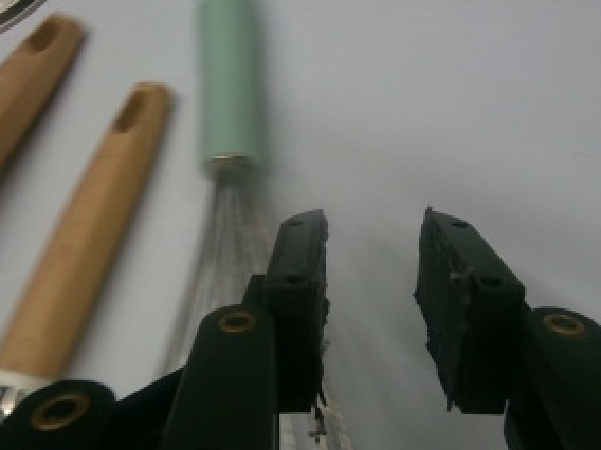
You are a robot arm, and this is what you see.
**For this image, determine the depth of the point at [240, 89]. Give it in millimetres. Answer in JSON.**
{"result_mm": 176}

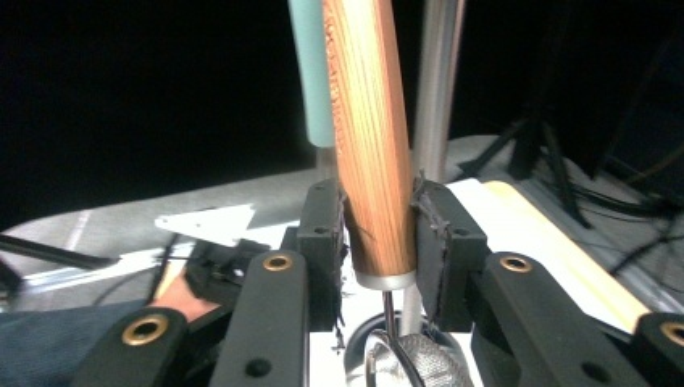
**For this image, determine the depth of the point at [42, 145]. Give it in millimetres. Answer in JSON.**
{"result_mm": 1109}

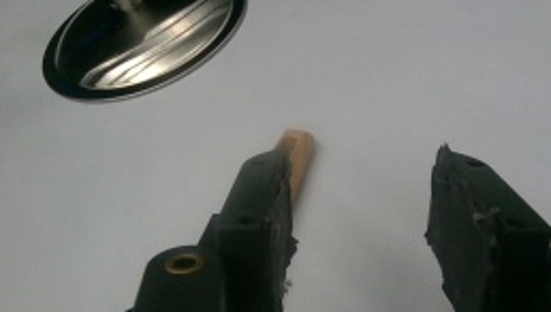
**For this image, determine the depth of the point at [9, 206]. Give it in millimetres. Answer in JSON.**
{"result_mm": 255}

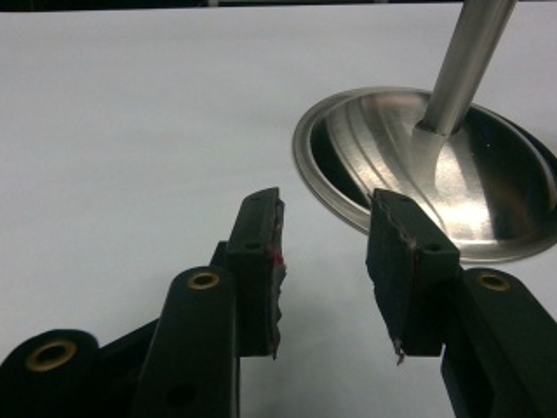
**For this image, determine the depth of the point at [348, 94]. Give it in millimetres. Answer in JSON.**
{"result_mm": 237}

